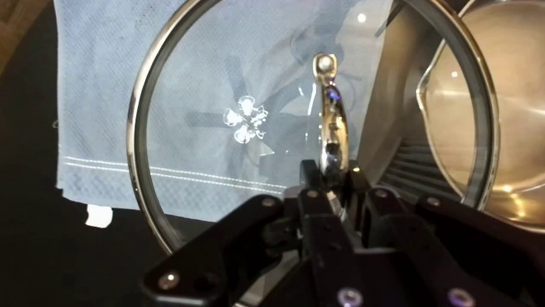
### How far does the surface at column 326, row 213 lie from the point of view of this shot?
~11.2 centimeters.

### Is the surface at column 12, row 147 nearer to the camera than the surface at column 293, row 59, or the other way round?
The surface at column 293, row 59.

### Find which of the surface at column 400, row 209 and the surface at column 40, row 190 lies farther from the camera.
The surface at column 40, row 190.

### Between the surface at column 400, row 209 and the surface at column 40, row 190, what's the distance?
~50.5 centimeters.

### How far is the surface at column 293, row 59 to the surface at column 240, row 202?
~19.3 centimeters.

### Tell me how far it is between the surface at column 107, row 161 and the surface at column 326, row 213.
~38.4 centimeters.

### How far from the camera would you say the surface at column 107, row 161 is?
~41.2 centimeters.

